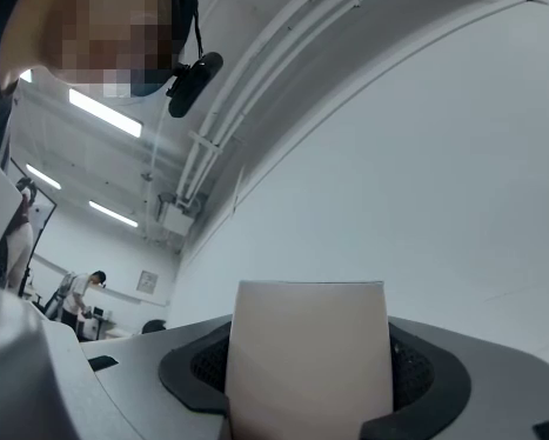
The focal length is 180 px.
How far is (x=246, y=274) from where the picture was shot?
89.3 centimetres

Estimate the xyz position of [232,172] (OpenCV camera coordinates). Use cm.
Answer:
(-58.6, -65.0, 242.4)

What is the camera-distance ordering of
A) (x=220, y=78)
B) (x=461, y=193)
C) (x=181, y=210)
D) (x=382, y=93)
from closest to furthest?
(x=461, y=193), (x=382, y=93), (x=220, y=78), (x=181, y=210)

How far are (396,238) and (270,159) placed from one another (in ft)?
3.602

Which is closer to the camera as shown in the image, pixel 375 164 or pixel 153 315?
pixel 375 164

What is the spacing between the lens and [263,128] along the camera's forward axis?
208.8cm

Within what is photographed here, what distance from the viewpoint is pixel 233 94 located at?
1407 millimetres

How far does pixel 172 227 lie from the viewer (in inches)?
129.82

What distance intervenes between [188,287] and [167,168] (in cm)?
201.1

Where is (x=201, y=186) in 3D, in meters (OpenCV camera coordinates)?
(-1.312, -0.600, 3.145)

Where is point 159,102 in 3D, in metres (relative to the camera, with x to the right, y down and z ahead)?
(-1.621, -1.584, 2.060)

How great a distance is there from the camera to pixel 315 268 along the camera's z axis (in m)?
0.507

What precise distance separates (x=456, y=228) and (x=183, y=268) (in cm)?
391.6

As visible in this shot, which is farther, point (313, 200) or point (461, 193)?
point (313, 200)

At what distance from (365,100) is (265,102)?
5.904 ft

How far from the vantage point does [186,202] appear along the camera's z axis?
2.564 m

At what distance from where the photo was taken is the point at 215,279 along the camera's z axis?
131.1 centimetres

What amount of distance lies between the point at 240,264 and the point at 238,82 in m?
1.354

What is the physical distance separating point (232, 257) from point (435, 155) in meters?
1.154

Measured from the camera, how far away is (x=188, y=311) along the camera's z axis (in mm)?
1825

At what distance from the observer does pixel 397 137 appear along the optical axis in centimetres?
42.3

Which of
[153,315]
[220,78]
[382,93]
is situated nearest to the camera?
[382,93]

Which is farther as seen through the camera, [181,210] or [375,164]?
[181,210]
